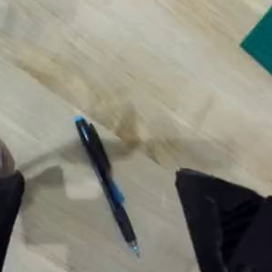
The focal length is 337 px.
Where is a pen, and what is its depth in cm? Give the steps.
Pixel: (108, 188)
Endpoints: (80, 117), (138, 249)
Span in pixels = √((138 - 80)² + (249 - 117)²) = 144 px
Actual span ≈ 14.1 cm
Depth = focal length × actual span / span in pixels = 337 × 14.1 / 144 = 33.0 cm
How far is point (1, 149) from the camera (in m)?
0.319
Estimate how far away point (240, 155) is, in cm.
33.8
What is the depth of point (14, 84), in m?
0.319
